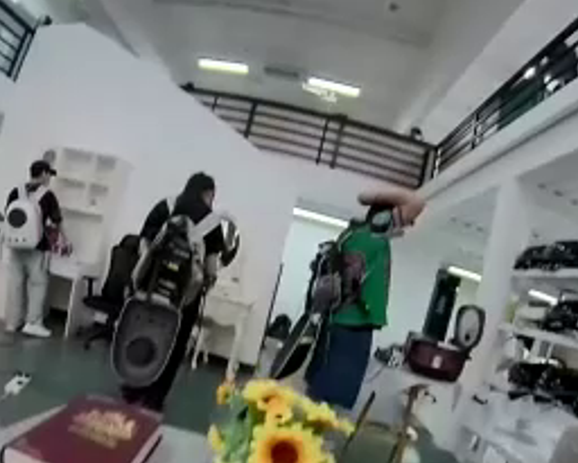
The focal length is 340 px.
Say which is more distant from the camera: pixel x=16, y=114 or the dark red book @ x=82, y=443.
pixel x=16, y=114
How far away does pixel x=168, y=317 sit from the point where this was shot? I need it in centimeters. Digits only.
166.7
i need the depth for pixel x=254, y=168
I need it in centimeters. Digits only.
355.0
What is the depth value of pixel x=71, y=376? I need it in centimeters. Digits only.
200.3
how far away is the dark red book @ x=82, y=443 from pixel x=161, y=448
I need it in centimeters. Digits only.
15.9
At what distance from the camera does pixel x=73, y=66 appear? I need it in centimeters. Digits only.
339.3
